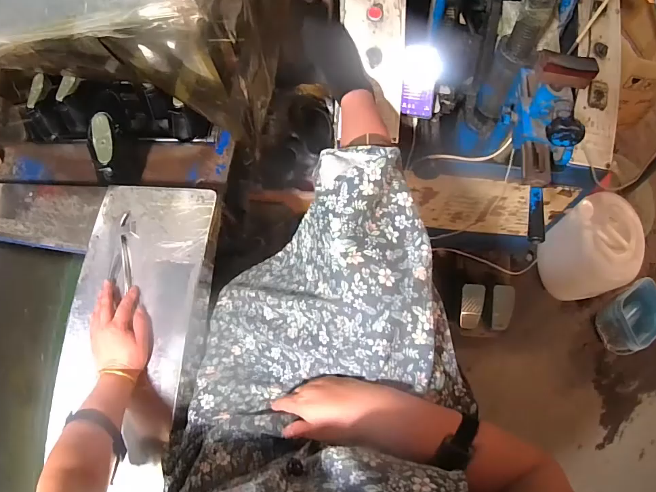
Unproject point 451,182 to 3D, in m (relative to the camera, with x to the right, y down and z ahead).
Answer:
(0.288, -0.144, 0.938)

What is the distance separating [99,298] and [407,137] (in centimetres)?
69.4

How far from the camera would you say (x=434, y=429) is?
0.397 m

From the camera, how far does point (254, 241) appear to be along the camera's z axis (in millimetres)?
1073

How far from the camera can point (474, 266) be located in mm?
1413

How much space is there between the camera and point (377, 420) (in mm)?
413

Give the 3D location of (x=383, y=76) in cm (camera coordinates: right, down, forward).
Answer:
(11.8, -34.0, 79.3)

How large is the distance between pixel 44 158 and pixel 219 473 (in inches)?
32.41

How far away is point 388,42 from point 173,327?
0.663 metres

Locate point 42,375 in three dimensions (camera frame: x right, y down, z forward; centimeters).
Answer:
(-48.1, 24.0, 57.6)

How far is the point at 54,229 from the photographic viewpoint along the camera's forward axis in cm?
66.4

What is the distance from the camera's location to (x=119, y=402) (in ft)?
1.577

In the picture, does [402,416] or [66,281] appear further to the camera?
[66,281]

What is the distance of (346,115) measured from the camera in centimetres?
68.8

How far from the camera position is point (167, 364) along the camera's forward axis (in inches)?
22.29

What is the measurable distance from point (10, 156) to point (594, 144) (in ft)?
4.647

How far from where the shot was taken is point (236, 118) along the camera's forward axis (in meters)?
0.794

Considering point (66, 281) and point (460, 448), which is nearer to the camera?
point (460, 448)

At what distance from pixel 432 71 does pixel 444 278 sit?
0.761m

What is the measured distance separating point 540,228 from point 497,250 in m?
0.897
